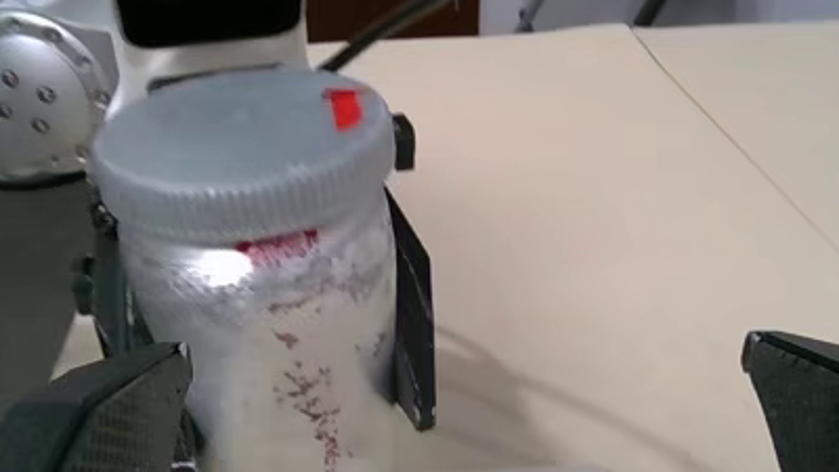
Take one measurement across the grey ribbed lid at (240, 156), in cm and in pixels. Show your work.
Actual size ~ 4.5 cm
Opposite edges: (96, 184), (391, 127)
Size in pixels = sqrt((391 - 96)**2 + (184 - 127)**2) = 300 px
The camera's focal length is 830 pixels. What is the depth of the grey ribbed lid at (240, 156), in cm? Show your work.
Distance from the camera = focal length * actual size / size in pixels = 830 * 4.5 / 300 = 12.4 cm
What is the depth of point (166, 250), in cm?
12.1
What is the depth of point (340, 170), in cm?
12.0
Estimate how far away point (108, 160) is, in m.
0.123
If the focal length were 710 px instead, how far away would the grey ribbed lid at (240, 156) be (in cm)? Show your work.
Distance from the camera = focal length * actual size / size in pixels = 710 * 4.5 / 300 = 10.7 cm
